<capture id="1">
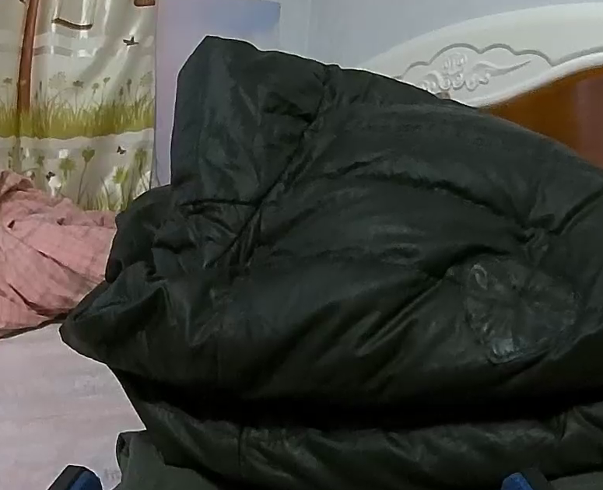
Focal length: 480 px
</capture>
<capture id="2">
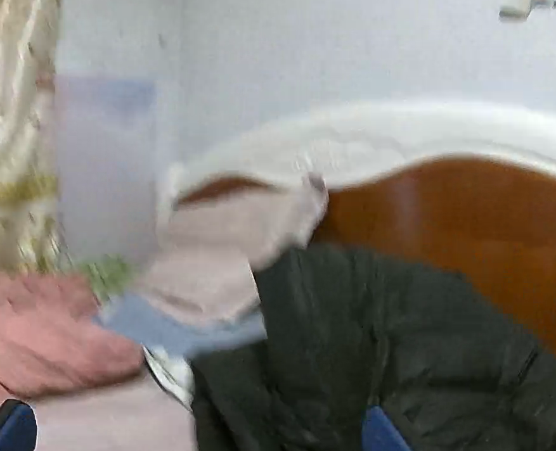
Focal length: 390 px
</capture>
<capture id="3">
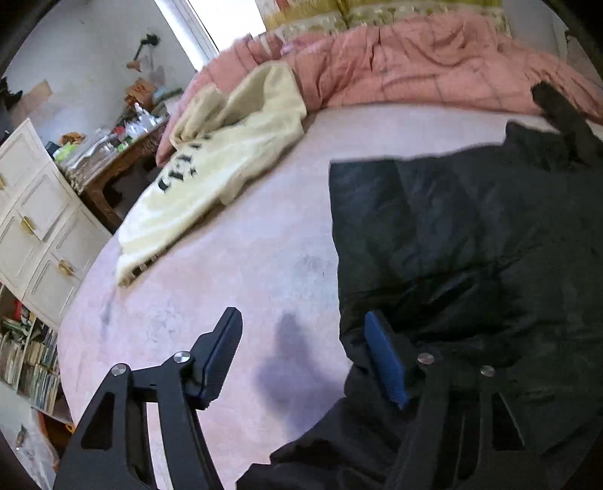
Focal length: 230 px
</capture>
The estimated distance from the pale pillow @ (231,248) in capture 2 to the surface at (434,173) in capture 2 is 18.7 inches.
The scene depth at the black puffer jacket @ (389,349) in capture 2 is 9.2 inches.
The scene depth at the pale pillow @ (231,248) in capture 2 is 34.7 inches.
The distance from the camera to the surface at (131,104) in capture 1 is 49.9 inches.
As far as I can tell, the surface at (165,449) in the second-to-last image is 15.9 inches from the camera.
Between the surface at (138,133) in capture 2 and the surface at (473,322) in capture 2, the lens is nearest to the surface at (473,322) in capture 2.
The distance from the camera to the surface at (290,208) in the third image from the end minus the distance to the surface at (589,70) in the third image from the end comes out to -15.5 inches.
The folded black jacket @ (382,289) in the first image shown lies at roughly 6.1 inches from the camera.
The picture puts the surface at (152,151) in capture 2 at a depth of 57.3 inches.
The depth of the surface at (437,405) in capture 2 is 8.2 inches.
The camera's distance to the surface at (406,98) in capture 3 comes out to 13.3 inches.
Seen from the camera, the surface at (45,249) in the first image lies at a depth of 22.5 inches.
